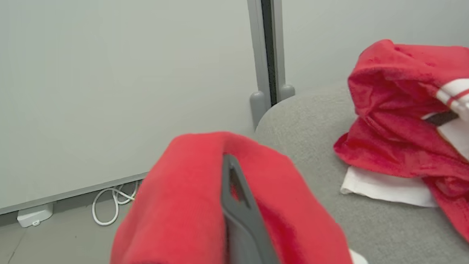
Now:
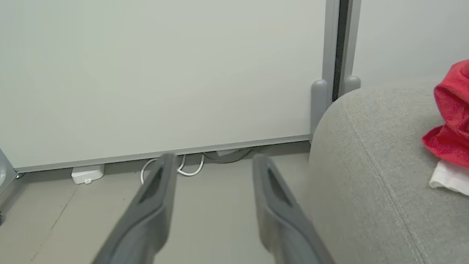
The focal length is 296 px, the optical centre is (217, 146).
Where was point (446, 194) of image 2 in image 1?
[356, 199]
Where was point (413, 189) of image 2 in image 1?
[327, 197]
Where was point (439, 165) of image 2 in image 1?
[349, 170]
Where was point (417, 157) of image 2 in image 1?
[331, 165]
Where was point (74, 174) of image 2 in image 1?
[20, 218]
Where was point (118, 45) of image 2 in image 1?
[47, 79]
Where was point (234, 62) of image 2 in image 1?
[170, 84]
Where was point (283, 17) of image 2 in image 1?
[210, 36]
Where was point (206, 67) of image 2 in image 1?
[142, 92]
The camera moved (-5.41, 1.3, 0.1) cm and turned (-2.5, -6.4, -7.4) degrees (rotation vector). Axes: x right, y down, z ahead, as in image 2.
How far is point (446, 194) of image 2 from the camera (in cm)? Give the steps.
In image 1: (356, 199)
Lens distortion: too large to triangulate
Estimated depth ≈ 26.3 cm
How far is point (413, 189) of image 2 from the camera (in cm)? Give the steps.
In image 1: (327, 197)
Lens distortion: small
With the camera's turn undone = (327, 197) rotated by (2.5, 6.4, 7.4) degrees = (358, 202)
Disparity in x = 358 − 413 = -55 px
Pixels from centre = 358 − 217 = 141 px
Depth = (focal length × move right − pixels from centre × move ahead) / disparity = (296 × (-5.41) − 141 × 0.1) / (-55) = (-1601.36 − 14.1) / (-55) = -1615.46 / (-55) = 29.4 cm
